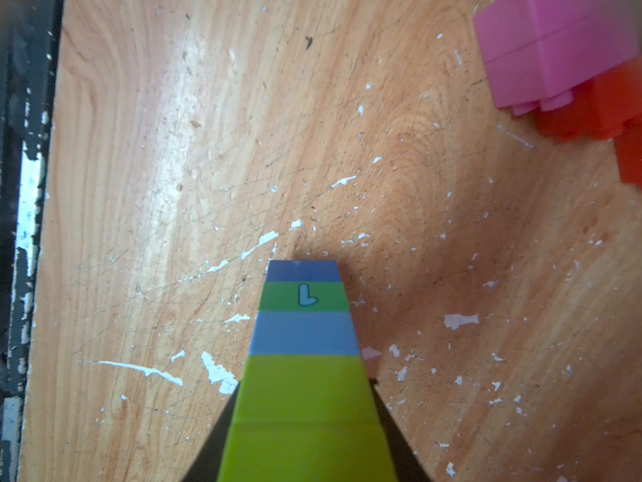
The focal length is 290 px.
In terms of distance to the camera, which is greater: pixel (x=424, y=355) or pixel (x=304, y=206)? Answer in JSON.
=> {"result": "pixel (x=424, y=355)"}
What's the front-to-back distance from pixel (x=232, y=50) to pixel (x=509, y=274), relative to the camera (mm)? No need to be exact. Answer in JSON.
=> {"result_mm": 38}
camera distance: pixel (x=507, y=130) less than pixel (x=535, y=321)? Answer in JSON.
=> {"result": true}
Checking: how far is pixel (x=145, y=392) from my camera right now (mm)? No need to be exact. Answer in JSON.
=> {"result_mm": 173}
